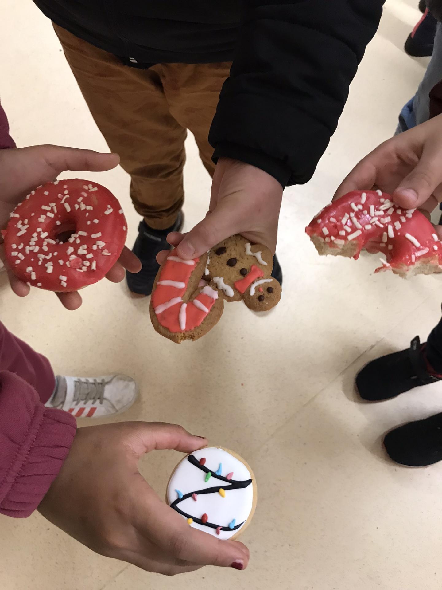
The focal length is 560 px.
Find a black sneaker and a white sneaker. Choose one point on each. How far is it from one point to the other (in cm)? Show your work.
Black sneaker: pixel (149, 255), depth ≈ 120.7 cm
White sneaker: pixel (94, 395), depth ≈ 112.6 cm
Offset in the image plane ≈ 30.2 cm
Depth offset = 120.7 - 112.6 = 8.1 cm
Straight-line distance = sqrt(offset in the image plane^2 + depth offset^2) = sqrt(30.2^2 + 8.1^2) = 31.3 cm
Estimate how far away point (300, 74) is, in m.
0.68
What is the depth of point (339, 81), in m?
0.70
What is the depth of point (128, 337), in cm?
121.0
